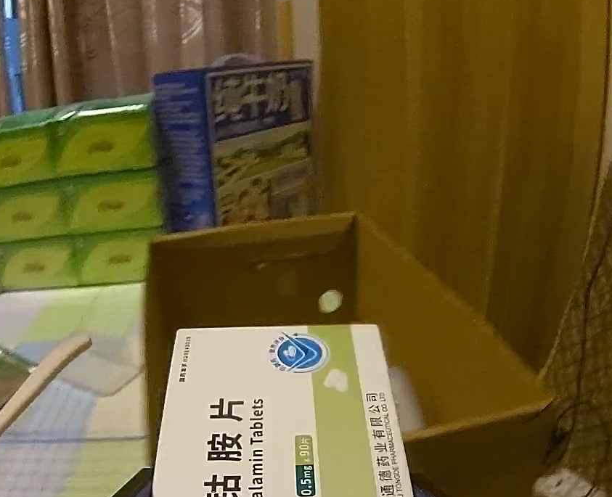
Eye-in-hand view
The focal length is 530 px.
How much deeper does the spot at [109, 466] sit in the image than the spot at [223, 458] in cm?
27.1 centimeters
How far is the spot at [586, 150] from me, looking through this camera in cm?
86.0 centimeters
What's the distance to the spot at [549, 142] from the camera position in cm?
85.1 centimeters
what depth is the spot at [582, 199] at
[cm]
89.4 centimeters
Find the depth of the spot at [197, 336]. [cm]
15.8 centimeters
